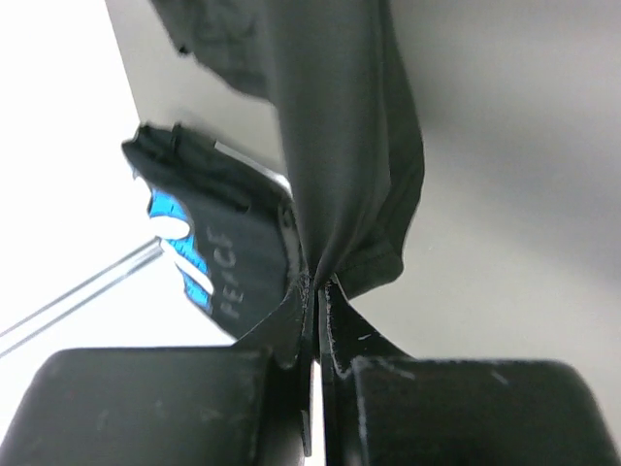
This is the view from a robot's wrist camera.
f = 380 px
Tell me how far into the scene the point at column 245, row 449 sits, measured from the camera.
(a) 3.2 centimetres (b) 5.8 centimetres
a
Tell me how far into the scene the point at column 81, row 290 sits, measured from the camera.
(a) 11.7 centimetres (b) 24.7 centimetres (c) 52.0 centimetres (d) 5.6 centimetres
c
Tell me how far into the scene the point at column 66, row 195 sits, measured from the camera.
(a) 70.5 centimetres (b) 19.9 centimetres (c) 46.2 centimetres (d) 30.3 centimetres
c
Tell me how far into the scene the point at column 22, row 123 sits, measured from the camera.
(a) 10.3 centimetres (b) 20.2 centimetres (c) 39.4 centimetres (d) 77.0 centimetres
c
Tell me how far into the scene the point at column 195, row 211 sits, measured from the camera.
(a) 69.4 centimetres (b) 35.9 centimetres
b
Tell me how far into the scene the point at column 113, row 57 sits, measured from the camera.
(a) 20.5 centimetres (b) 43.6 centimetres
b
